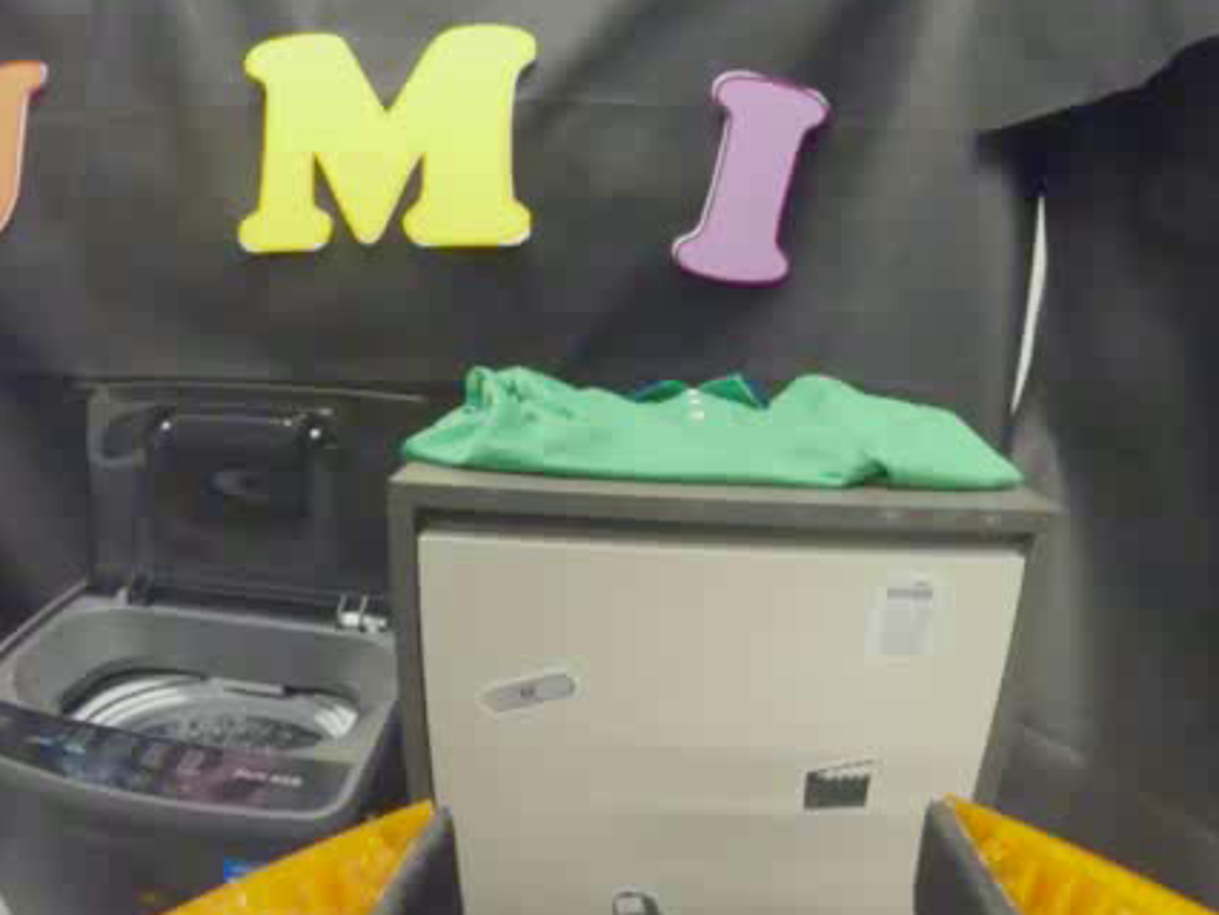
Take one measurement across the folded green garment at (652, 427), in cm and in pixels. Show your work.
Real size ≈ 37.3 cm
Edge pixels: (437, 421), (983, 437)
Size in pixels = sqrt((983 - 437)^2 + (437 - 421)^2) = 546 px
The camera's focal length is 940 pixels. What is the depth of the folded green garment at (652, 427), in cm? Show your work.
Depth = focal length * real size / size in pixels = 940 * 37.3 / 546 = 64.2 cm
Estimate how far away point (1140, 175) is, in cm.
84.9
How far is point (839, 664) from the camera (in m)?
0.556
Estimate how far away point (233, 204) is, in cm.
98.9
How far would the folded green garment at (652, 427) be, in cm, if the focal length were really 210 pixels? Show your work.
Depth = focal length * real size / size in pixels = 210 * 37.3 / 546 = 14.3 cm
